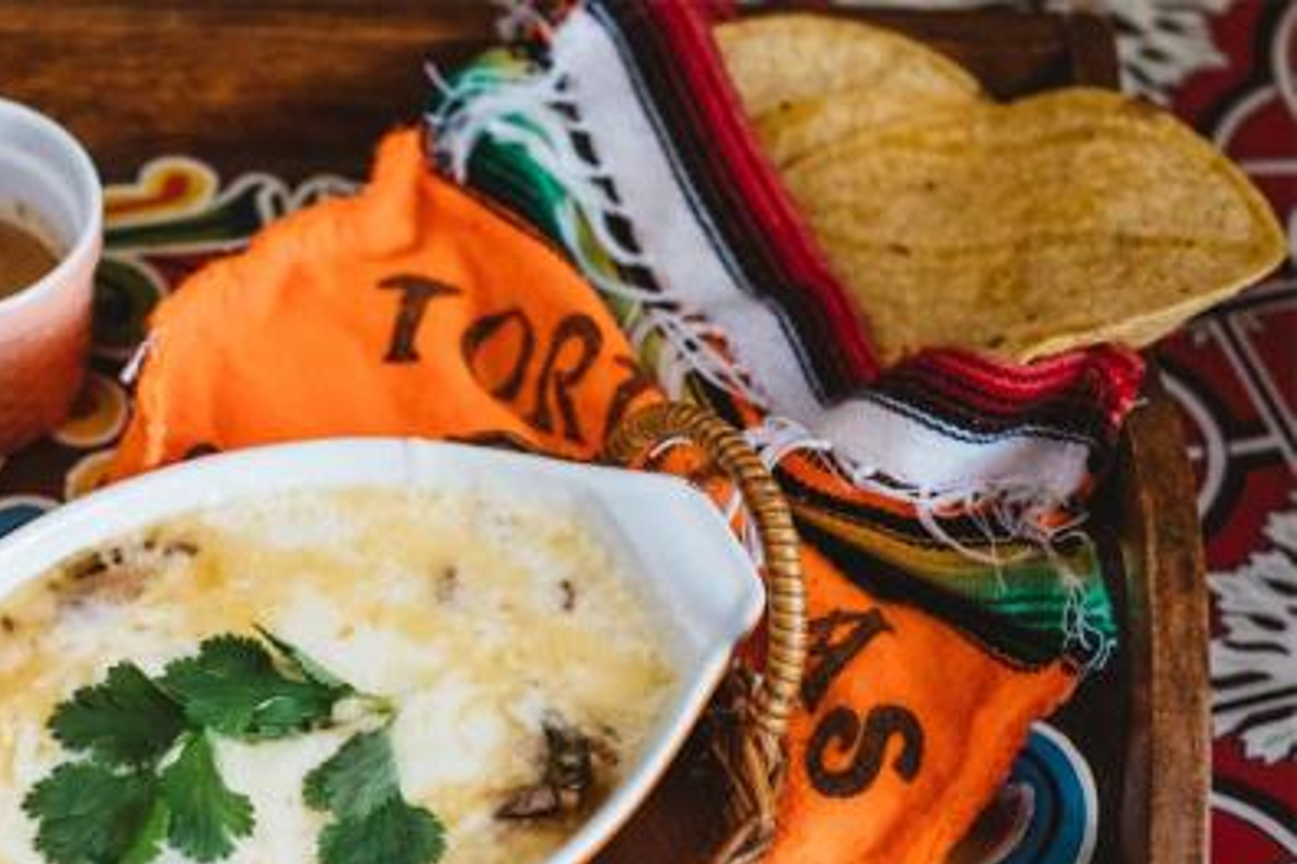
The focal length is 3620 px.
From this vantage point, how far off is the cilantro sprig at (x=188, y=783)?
I'd estimate 743 millimetres.

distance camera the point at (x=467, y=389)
Around 849 millimetres.

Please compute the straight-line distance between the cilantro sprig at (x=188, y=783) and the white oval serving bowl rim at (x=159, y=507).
My estimate is 71 millimetres.

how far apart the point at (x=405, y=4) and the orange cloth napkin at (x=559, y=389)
About 114 millimetres, straight-line.

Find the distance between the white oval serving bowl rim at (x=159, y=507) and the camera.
Around 784 millimetres.

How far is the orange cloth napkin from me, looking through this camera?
Looks like 852 millimetres.

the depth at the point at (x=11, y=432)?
845 millimetres.

